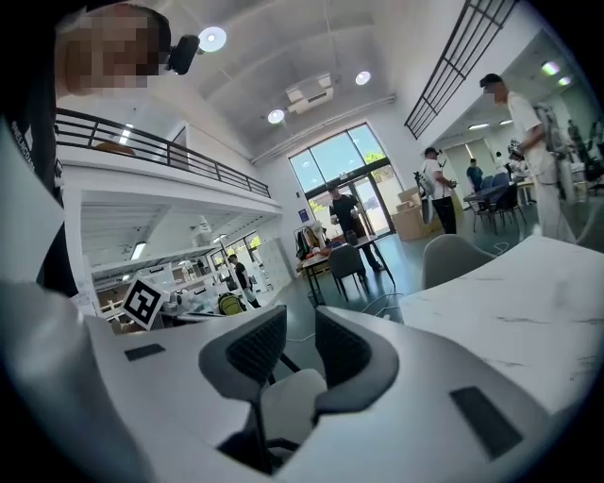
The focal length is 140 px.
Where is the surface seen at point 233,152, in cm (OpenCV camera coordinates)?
(-229.1, -282.1, 406.2)

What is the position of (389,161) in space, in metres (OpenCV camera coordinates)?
(2.997, -2.614, 4.161)

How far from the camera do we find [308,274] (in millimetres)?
1995

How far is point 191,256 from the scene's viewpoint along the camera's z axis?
1.910m

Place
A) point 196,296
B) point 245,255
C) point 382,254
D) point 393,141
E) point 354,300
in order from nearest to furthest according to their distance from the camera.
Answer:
point 196,296
point 354,300
point 382,254
point 393,141
point 245,255

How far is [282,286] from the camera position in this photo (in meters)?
5.100

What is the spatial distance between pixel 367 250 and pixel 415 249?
111.0 centimetres

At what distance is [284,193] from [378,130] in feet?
13.364

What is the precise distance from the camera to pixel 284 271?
5.061m

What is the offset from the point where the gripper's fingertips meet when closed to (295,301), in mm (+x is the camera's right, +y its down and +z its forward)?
(-130, 1246, 2630)

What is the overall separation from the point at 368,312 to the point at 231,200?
307.9 cm

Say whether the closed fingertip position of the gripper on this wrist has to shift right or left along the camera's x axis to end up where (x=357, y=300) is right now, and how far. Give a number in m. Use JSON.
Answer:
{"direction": "right", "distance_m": 0.772}

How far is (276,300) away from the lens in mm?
3267

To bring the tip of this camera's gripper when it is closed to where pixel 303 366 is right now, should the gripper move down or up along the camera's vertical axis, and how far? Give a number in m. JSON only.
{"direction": "down", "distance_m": 1.136}

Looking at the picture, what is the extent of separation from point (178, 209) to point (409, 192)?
542.9cm

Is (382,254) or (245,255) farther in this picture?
(245,255)

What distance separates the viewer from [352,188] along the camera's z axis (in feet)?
15.271

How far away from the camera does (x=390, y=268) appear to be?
2273 mm

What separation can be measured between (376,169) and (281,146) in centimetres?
339.0

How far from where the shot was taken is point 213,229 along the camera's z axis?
3.836 m

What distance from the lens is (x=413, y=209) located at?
2.808 meters

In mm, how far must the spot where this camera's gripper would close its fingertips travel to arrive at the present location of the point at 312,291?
1997

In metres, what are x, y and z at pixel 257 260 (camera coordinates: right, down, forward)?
(-1.921, 1.000, 5.829)

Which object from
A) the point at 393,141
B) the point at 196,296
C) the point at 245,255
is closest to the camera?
the point at 196,296

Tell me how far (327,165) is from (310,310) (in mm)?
4669

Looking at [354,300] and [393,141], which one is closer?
[354,300]

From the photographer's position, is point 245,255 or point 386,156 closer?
point 386,156
